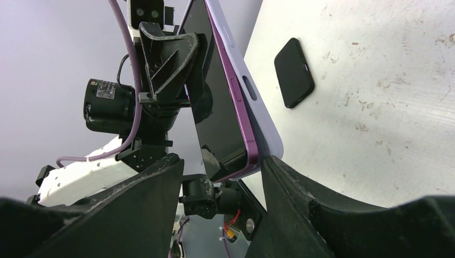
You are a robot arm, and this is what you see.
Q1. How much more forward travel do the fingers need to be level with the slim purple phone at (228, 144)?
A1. Looks like 1.3 cm.

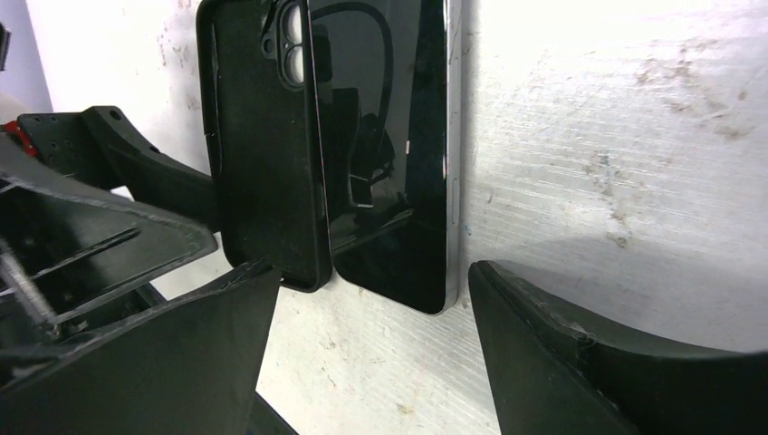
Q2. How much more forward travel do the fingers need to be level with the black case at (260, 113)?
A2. Looks like 9.7 cm.

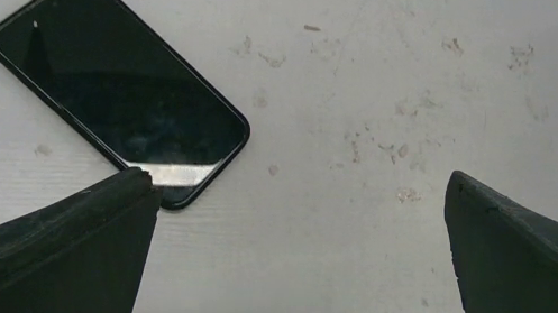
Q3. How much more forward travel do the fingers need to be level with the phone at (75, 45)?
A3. Looks like 13.5 cm.

